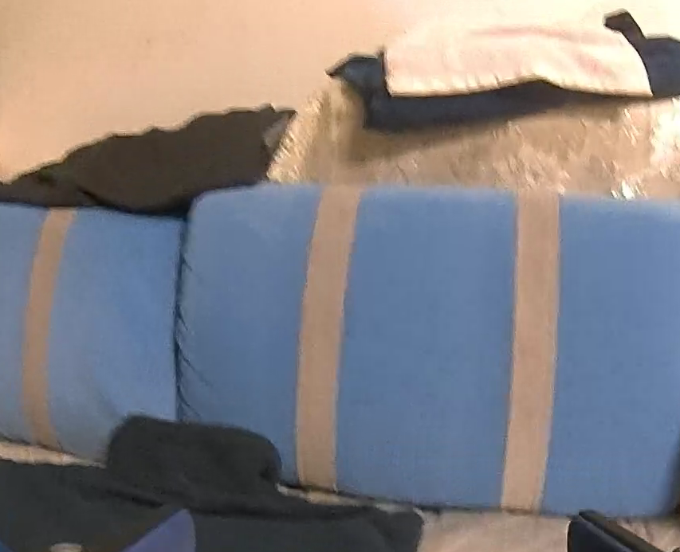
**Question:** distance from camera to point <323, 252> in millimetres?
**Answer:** 625 mm

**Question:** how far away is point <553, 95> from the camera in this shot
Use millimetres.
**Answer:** 620 mm

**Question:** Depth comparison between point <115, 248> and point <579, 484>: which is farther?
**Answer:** point <115, 248>

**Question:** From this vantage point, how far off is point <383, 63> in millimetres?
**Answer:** 683 mm

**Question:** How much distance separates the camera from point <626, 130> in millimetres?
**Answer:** 627 mm

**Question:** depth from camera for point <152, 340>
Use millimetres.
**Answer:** 684 mm

